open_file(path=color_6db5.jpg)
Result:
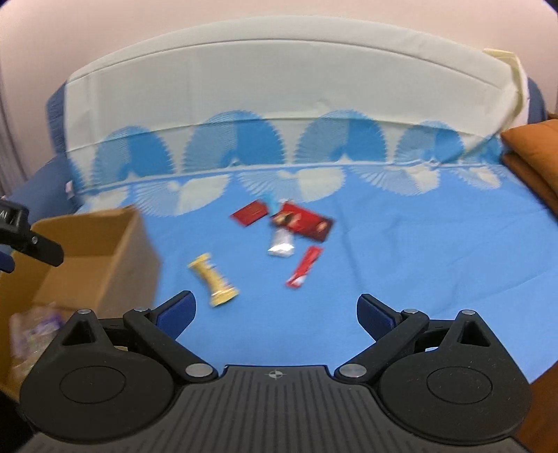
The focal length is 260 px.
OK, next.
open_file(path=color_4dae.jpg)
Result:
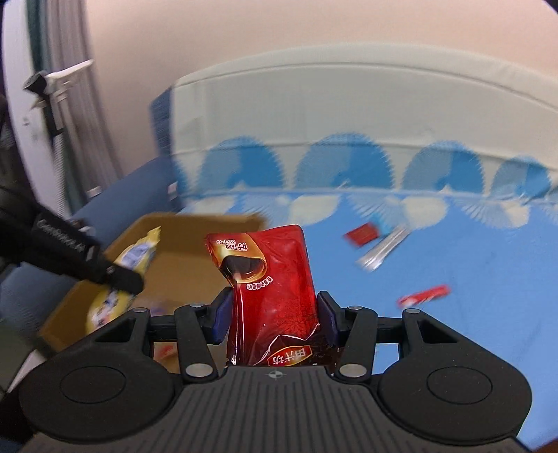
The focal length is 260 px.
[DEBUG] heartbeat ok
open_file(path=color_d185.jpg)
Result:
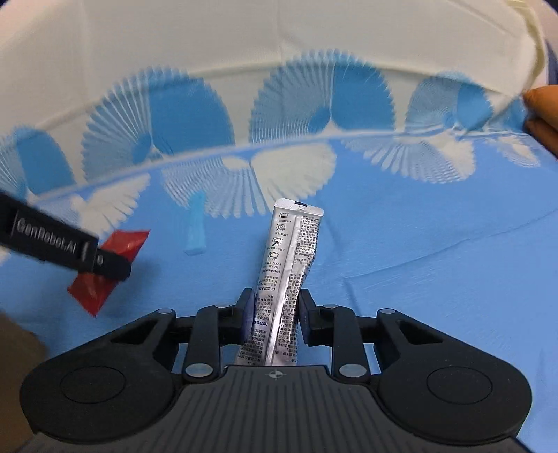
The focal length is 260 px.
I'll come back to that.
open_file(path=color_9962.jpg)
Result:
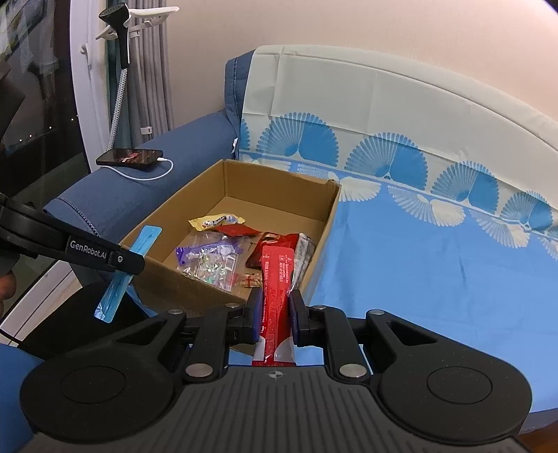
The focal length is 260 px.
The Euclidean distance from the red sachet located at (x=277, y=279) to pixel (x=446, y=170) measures 793 mm.
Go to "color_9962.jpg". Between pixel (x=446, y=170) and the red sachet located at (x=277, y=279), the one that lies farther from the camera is pixel (x=446, y=170).
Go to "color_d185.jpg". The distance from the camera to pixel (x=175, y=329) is 84 mm.
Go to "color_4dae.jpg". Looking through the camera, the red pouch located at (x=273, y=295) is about 139 mm away.
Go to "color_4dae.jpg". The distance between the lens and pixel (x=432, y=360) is 54 mm.
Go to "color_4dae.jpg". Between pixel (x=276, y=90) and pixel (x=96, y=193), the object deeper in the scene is pixel (x=96, y=193).
